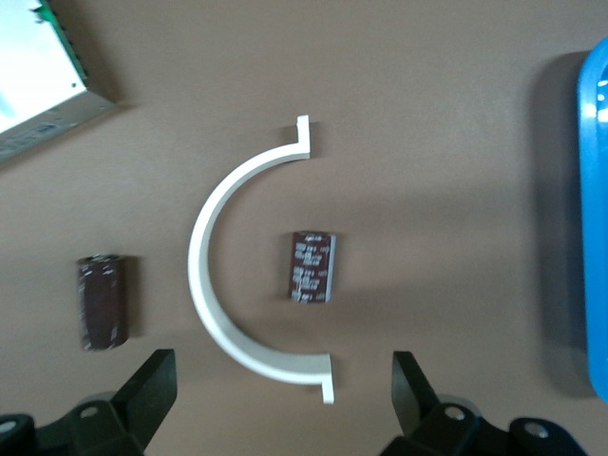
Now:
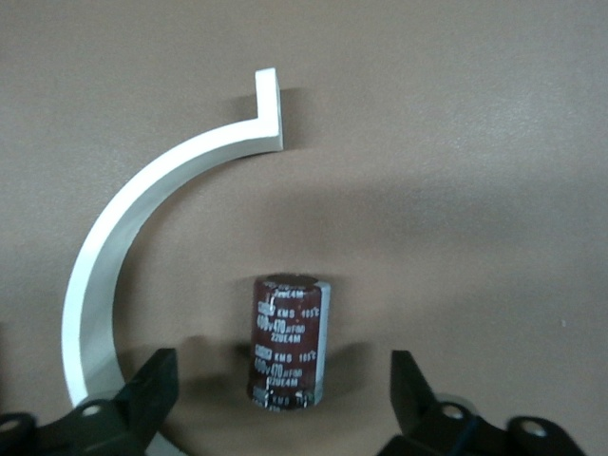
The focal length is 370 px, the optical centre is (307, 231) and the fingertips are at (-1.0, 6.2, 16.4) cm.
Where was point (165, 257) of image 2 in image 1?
[239, 219]
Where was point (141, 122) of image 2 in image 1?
[226, 140]
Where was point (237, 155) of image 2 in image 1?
[283, 161]
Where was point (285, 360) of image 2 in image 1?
[311, 274]
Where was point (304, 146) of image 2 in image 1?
[322, 156]
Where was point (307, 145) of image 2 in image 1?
[323, 155]
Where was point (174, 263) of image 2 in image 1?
[244, 223]
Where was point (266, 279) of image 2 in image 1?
[299, 232]
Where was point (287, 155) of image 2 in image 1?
[312, 161]
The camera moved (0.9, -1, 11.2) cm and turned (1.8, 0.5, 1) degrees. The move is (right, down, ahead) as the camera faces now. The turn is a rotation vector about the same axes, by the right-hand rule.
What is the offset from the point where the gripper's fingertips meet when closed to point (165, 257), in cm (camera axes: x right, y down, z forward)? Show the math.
Match in image 1: (239, 219)
Lens distortion: small
With the camera's turn undone = (239, 219) rotated by (-1.8, -0.5, -1) degrees = (236, 232)
Parallax in x = 236 − 165 = 71 px
Pixels from centre = 236 − 307 = -71 px
Depth = (focal length × move right − pixels from centre × move ahead) / parallax = (370 × 0.9 − (-71) × 11.2) / 71 = (333 − (-795.2)) / 71 = 1128.2 / 71 = 15.9 cm
Right of the camera = (x − centre x) × depth / focal length = (165 − 307) × 15.9 / 370 = -6.1 cm
Down from the camera = (y − centre y) × depth / focal length = (257 − 231) × 15.9 / 370 = 1.1 cm
Offset = (right, down, depth) − fingertips = (-6.1, 1.1, 15.9) − (-1.0, 6.2, 16.4) = (-5.1, -5.1, -0.5) cm
Between the fingers? no
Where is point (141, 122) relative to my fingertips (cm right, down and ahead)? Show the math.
Match in image 1: (226, 140)
Lens distortion: small
With the camera's turn undone = (226, 140) rotated by (-1.8, -0.5, -1) degrees = (222, 154)
Parallax in x = 222 − 141 = 81 px
Pixels from centre = 222 − 307 = -85 px
Depth = (focal length × move right − pixels from centre × move ahead) / parallax = (370 × 0.9 − (-85) × 11.2) / 81 = (333 − (-952)) / 81 = 1285 / 81 = 15.9 cm
Right of the camera = (x − centre x) × depth / focal length = (141 − 307) × 15.9 / 370 = -7.1 cm
Down from the camera = (y − centre y) × depth / focal length = (122 − 231) × 15.9 / 370 = -4.7 cm
Offset = (right, down, depth) − fingertips = (-7.1, -4.7, 15.9) − (-1.0, 6.2, 16.4) = (-6.1, -10.9, -0.5) cm
Between the fingers? no
